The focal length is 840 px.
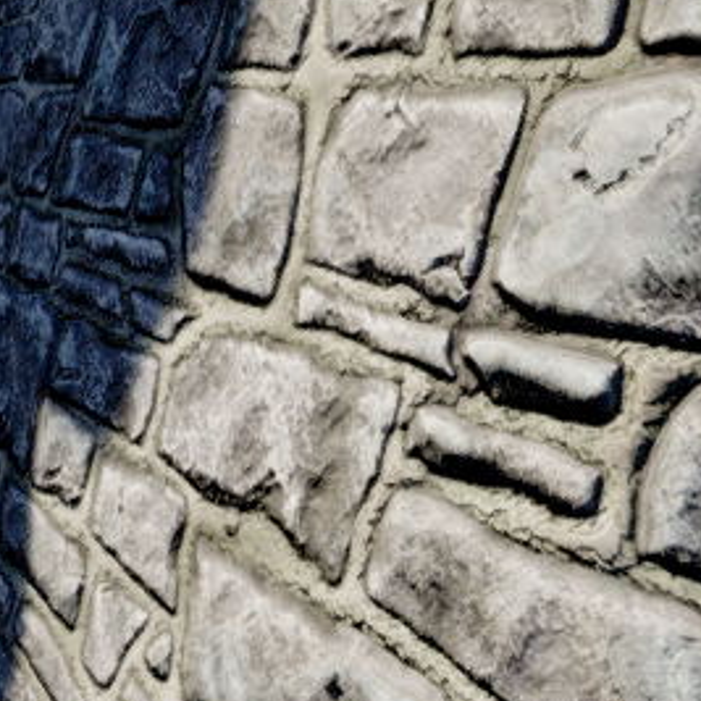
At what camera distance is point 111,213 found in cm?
267

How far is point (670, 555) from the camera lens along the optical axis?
1.26 m

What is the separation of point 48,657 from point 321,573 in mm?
1292

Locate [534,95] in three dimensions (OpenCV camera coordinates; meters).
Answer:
(0.33, -0.45, 1.43)

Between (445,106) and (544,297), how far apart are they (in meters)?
0.47

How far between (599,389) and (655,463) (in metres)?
0.13

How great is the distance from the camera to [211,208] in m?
2.21

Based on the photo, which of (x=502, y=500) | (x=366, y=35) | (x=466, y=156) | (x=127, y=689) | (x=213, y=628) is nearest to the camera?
(x=502, y=500)

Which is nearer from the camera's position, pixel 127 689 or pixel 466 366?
pixel 466 366

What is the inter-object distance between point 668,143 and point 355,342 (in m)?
0.74

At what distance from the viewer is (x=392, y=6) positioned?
1.74 meters

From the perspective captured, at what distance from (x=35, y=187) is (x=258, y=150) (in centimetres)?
150

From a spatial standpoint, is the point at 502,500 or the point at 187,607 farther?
the point at 187,607

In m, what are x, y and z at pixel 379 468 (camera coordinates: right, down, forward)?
(0.06, 0.21, 1.64)

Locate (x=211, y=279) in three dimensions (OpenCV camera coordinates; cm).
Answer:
(-36, -20, 217)

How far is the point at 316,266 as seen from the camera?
185 centimetres

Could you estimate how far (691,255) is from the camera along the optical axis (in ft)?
4.05

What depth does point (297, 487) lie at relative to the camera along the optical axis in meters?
1.82

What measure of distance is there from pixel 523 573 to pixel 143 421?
131 centimetres

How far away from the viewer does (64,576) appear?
2607 millimetres

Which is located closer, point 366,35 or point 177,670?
point 366,35

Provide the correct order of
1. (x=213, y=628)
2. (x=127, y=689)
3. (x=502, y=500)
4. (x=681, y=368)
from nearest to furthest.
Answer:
(x=681, y=368)
(x=502, y=500)
(x=213, y=628)
(x=127, y=689)

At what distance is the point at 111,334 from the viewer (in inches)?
101
